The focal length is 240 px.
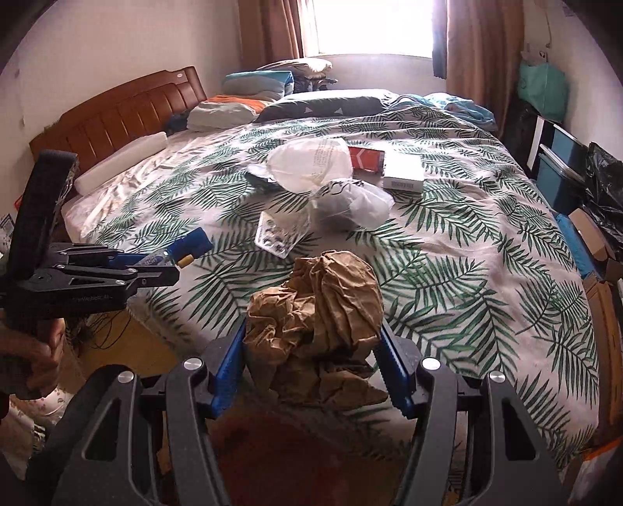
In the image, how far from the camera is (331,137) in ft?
1.916

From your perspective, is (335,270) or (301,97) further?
(301,97)

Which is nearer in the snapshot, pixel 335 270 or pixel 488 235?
pixel 335 270

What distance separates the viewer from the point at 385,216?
10.27 inches

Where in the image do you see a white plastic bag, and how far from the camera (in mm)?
[312, 164], 330 mm

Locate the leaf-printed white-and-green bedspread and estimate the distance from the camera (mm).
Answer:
[467,265], 232 mm

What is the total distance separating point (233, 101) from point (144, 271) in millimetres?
1347

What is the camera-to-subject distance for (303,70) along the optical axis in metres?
1.301

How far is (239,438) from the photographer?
36.1cm

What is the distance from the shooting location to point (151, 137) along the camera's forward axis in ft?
3.261

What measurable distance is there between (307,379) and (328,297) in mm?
34

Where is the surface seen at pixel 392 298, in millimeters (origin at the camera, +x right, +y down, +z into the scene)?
(81, 38, 218)

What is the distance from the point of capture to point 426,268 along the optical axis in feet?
0.785

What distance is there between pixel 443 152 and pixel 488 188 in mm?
194

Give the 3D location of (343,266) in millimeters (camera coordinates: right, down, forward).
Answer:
(14, 3, 97)

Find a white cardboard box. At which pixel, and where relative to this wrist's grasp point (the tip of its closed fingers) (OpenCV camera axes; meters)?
(403, 173), offset (0.156, -0.177, 0.227)

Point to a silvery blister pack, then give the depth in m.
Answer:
(278, 232), 0.308 m

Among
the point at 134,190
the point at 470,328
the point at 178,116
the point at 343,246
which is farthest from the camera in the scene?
the point at 178,116

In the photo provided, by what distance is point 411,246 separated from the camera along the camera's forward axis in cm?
26.6

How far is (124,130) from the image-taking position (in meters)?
1.074

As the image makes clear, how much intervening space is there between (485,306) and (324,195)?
0.718ft
